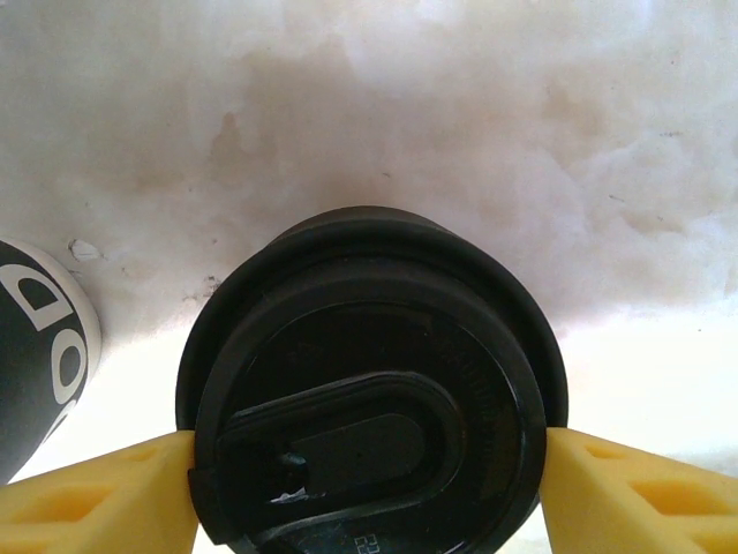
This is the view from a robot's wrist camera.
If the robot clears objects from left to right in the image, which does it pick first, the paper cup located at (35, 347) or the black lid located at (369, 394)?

The paper cup.

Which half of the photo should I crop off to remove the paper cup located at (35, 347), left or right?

Left.

